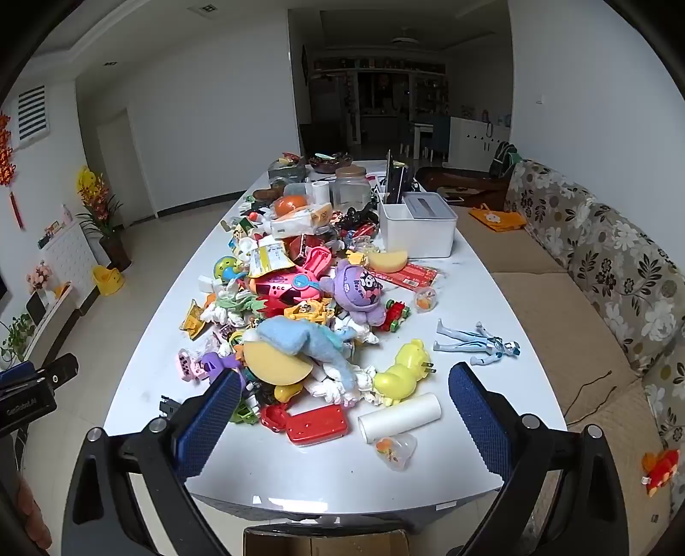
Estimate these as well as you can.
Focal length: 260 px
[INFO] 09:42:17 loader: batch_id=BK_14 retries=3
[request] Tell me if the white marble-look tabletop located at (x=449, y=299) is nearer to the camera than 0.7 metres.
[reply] Yes.
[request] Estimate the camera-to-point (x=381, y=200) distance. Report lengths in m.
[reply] 0.626
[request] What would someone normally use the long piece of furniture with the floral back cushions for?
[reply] Sitting or lounging on
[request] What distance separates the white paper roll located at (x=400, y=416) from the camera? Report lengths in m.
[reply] 0.294
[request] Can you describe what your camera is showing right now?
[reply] A long white table in a living room is heaped with colorful toys and household odds and ends, with a floral-backed sofa along the right side and gripper jaws in the foreground.
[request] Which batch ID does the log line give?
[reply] The batch ID in the log line is BK_14.
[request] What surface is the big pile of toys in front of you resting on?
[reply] A glossy white table
